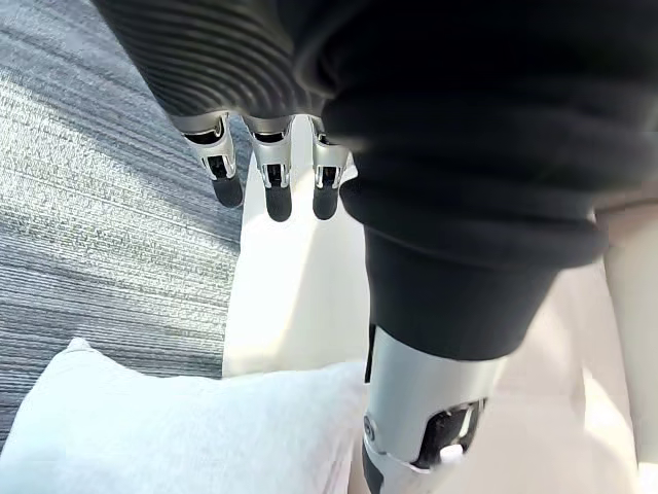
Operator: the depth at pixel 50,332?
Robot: Maybe 34.1 centimetres.
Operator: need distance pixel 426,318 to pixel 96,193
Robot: The distance is about 48.0 centimetres.
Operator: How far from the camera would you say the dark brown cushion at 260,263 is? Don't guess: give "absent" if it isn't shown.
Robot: absent
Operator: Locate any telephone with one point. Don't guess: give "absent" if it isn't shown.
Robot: absent
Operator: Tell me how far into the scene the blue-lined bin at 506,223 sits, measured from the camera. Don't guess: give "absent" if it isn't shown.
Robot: absent
